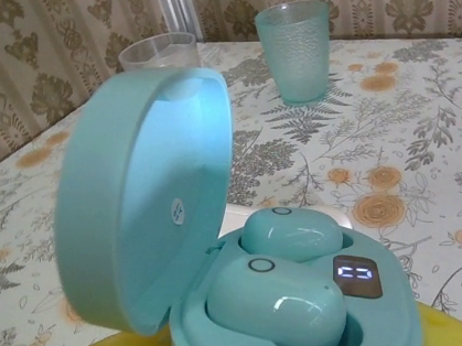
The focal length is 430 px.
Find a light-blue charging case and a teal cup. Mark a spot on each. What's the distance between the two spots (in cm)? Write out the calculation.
Light-blue charging case: at (140, 208), depth: about 6.9 cm
Teal cup: at (292, 30), depth: about 42.8 cm
Difference across the image: about 14.9 cm
Depth difference = 42.8 - 6.9 = 35.9 cm
Distance = sqrt(difference across the image^2 + depth difference^2) = sqrt(14.9^2 + 35.9^2) = 38.9 cm
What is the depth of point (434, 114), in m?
0.428
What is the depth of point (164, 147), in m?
0.077
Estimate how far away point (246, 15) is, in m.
0.733
